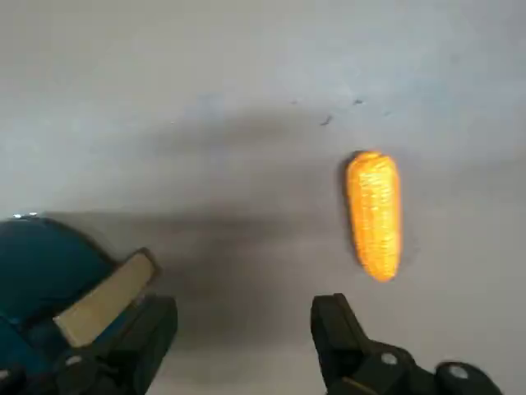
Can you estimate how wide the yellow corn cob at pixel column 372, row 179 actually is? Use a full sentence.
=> The real width of the yellow corn cob at pixel column 372, row 179 is roughly 4.5 cm.
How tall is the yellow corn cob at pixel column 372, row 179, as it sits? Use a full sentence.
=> The yellow corn cob at pixel column 372, row 179 stands 4.3 cm high.
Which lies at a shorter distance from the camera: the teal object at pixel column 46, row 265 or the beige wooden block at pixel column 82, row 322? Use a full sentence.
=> Of the teal object at pixel column 46, row 265 and the beige wooden block at pixel column 82, row 322, the one in front from the camera's view is the beige wooden block.
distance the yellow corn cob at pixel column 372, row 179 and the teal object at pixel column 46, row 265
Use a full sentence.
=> The yellow corn cob at pixel column 372, row 179 and the teal object at pixel column 46, row 265 sit about 31.8 cm from each other.
